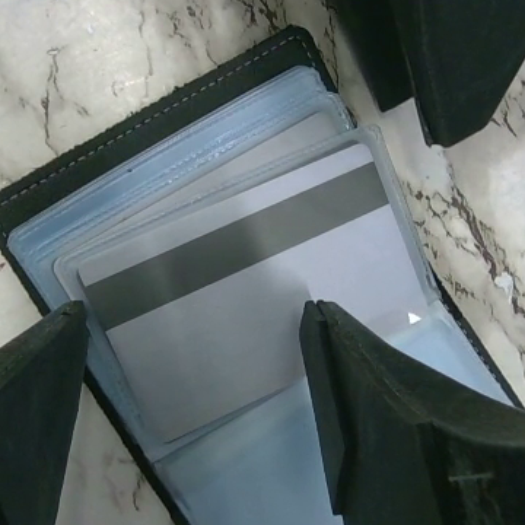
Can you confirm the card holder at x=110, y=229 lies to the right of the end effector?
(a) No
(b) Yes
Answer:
a
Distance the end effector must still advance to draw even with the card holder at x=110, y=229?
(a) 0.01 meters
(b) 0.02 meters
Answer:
b
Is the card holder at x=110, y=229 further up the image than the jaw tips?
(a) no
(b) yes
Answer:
b
